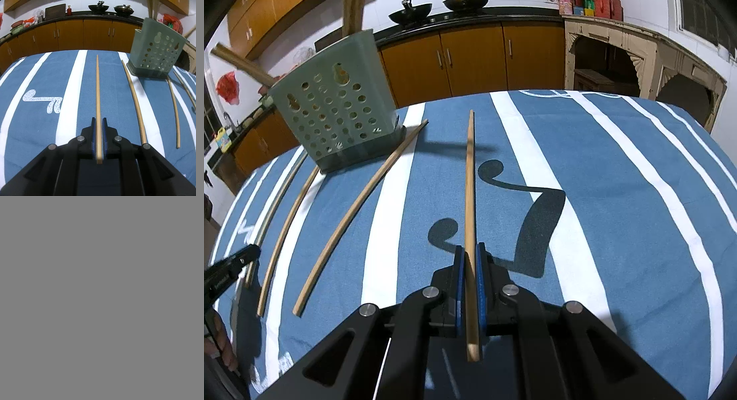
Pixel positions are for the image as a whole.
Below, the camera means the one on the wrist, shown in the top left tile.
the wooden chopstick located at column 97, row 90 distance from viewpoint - 170 mm
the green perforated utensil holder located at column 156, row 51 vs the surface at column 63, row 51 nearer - the green perforated utensil holder located at column 156, row 51
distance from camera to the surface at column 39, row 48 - 1131 mm
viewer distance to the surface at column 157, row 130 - 125 mm
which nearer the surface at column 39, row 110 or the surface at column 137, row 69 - the surface at column 39, row 110
